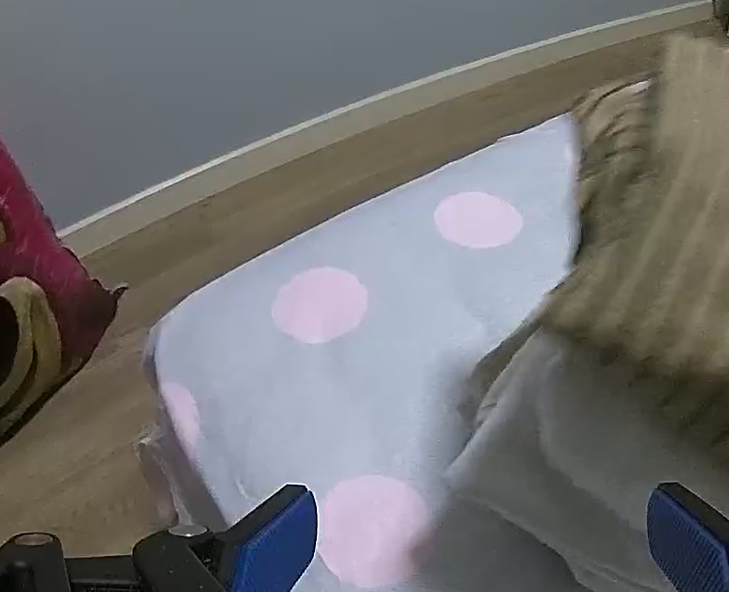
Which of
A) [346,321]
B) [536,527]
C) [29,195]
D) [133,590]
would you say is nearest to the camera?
[133,590]

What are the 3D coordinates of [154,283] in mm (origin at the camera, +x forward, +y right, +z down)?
(1249, -386, -26)

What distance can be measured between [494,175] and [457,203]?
0.046 m

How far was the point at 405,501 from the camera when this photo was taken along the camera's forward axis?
37.4 centimetres

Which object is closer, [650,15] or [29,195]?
[29,195]

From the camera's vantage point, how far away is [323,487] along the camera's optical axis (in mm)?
386

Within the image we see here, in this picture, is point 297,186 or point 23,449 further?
point 297,186

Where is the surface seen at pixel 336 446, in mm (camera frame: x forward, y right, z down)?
(404, -18, 87)

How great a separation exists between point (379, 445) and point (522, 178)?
27.0 cm

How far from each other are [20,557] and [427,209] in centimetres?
48.1

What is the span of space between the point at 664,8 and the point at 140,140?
1.493 metres

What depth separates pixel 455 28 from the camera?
5.010 ft

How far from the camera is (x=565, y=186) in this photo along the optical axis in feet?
1.806

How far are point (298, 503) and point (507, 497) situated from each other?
7.47 inches

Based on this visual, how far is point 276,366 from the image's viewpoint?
1.489 feet

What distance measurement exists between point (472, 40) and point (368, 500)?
141.5cm

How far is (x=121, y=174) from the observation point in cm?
130.9

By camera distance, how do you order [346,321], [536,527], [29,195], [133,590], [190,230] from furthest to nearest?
[190,230] > [29,195] > [346,321] > [536,527] > [133,590]

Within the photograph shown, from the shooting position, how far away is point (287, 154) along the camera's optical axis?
58.62 inches

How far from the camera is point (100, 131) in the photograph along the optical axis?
1.230 metres

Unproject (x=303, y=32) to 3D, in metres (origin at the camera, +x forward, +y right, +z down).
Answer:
(1.343, -0.136, -0.525)

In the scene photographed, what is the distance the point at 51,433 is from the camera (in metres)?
0.992
